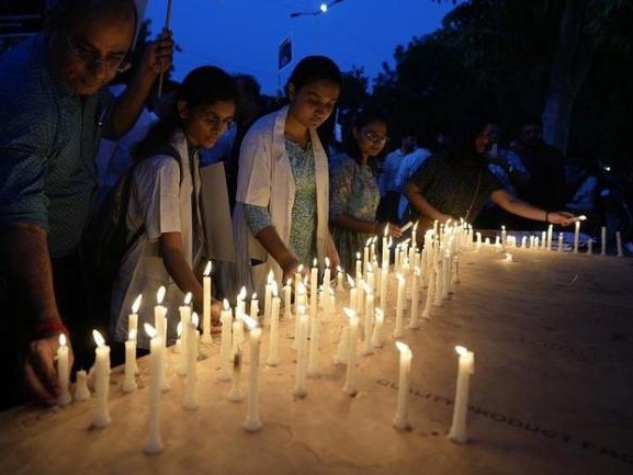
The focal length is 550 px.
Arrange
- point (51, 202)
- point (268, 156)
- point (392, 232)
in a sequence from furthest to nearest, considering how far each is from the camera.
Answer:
point (392, 232) > point (268, 156) > point (51, 202)

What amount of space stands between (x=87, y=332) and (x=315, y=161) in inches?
67.3

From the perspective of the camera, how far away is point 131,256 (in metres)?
2.59

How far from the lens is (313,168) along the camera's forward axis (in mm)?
3537

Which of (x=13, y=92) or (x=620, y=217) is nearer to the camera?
(x=13, y=92)

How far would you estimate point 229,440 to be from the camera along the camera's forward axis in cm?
136

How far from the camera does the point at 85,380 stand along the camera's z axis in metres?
1.56

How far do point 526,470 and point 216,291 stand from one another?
257cm

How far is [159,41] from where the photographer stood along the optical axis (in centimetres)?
288

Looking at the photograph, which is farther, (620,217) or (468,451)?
(620,217)

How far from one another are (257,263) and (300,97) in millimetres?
1062

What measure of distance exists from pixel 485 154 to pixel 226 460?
4454 mm

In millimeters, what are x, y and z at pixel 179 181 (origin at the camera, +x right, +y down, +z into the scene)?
(-634, -259, 2551)

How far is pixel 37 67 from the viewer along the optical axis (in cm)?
191

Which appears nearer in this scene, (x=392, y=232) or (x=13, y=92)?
(x=13, y=92)

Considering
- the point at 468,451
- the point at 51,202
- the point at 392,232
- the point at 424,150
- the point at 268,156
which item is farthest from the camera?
the point at 424,150

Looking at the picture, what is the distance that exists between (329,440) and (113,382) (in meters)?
0.72

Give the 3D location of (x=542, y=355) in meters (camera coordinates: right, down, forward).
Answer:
(0.85, 0.45, 2.10)

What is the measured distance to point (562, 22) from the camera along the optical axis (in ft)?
38.6

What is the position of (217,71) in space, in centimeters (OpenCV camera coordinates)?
(-50, -84, 280)

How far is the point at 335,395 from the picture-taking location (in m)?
1.65

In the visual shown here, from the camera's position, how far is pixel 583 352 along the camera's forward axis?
2.16 metres

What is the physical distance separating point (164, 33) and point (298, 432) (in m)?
2.26
